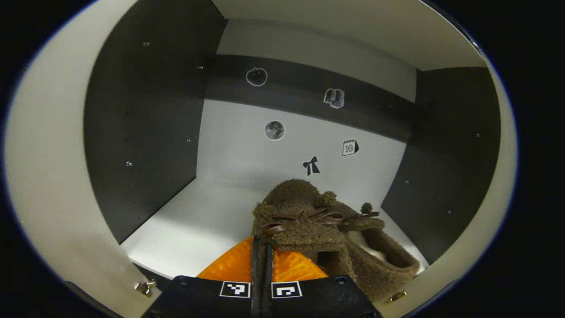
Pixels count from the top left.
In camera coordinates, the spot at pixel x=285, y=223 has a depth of 5.4 in.
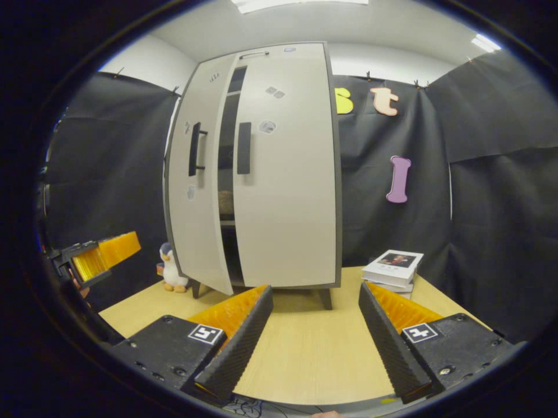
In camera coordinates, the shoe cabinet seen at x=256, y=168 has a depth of 17.3 in.
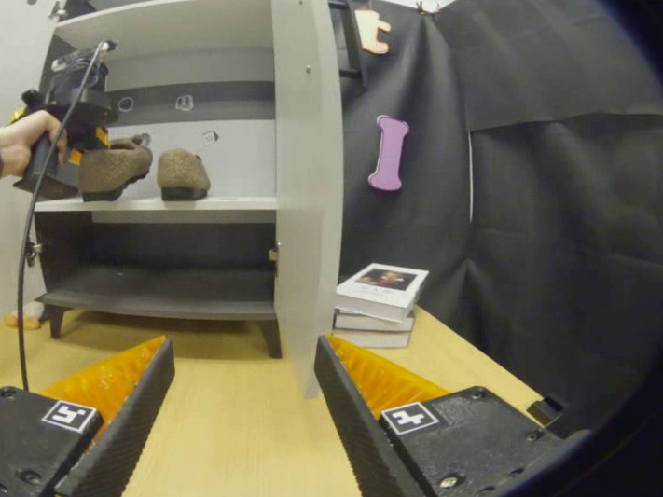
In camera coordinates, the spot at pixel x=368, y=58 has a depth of 34.6 in.
